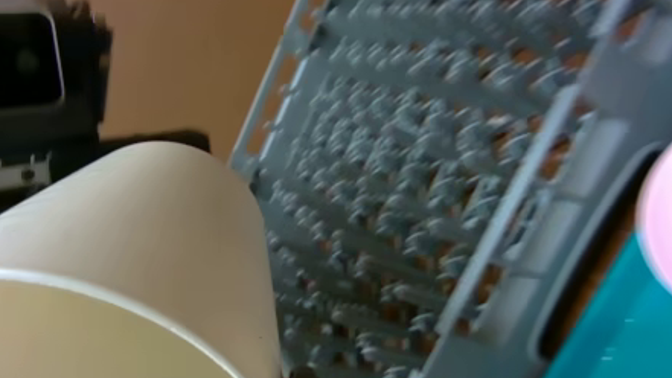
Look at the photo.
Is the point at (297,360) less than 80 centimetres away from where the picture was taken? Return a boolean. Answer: true
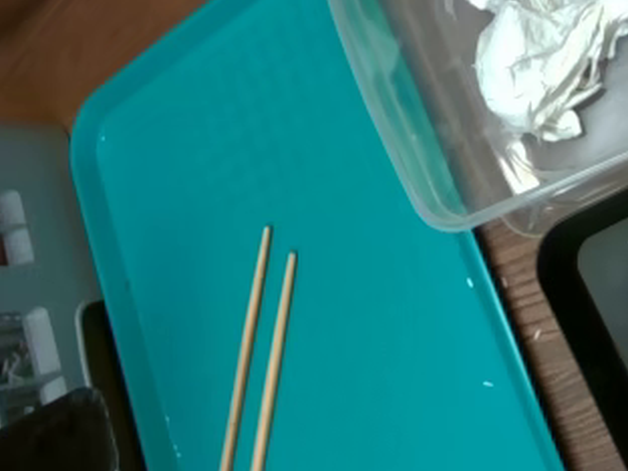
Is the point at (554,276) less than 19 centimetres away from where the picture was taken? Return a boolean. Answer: false
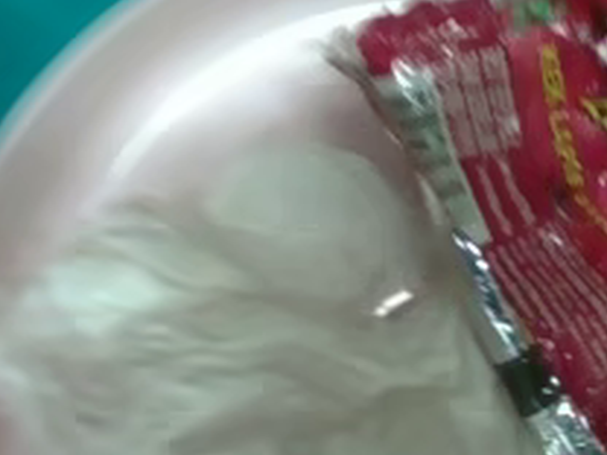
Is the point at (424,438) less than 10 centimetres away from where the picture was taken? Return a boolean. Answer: false
